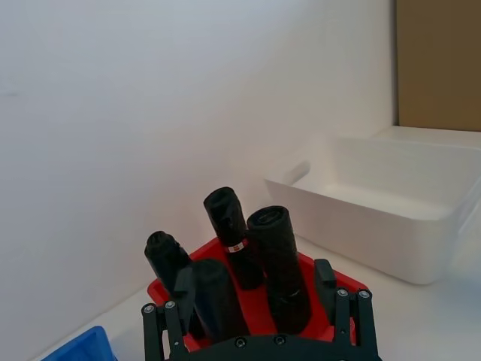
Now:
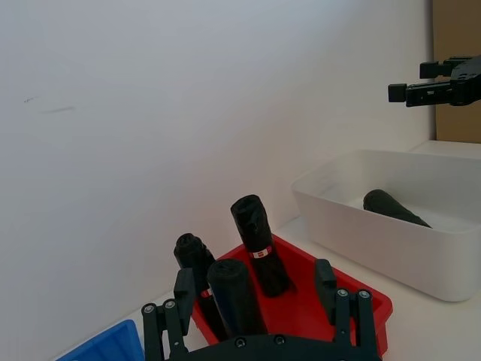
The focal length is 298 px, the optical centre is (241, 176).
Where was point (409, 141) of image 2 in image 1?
[374, 127]
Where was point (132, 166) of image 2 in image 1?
[93, 159]
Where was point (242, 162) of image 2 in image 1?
[212, 152]
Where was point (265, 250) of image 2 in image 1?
[241, 244]
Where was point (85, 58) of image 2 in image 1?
[30, 37]
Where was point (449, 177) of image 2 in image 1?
[416, 163]
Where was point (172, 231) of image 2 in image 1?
[140, 227]
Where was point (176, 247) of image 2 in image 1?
[147, 247]
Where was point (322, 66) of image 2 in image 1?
[292, 52]
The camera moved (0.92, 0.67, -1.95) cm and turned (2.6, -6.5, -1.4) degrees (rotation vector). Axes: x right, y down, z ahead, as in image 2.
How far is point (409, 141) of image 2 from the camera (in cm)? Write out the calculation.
Match in image 1: (374, 127)
Lens distortion: small
Without the rotation = (374, 127) rotated by (-2.6, 6.5, 1.4) degrees = (417, 142)
Parallax in x = 417 − 409 = 8 px, too small to triangulate
Depth ≈ 81.3 cm
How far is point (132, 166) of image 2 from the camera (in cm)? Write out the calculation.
Match in image 1: (93, 159)
Lens distortion: small
Without the rotation = (93, 159) rotated by (-2.6, 6.5, 1.4) degrees = (134, 170)
Parallax in y = 170 − 166 = 4 px, too small to triangulate
Depth ≈ 46.9 cm
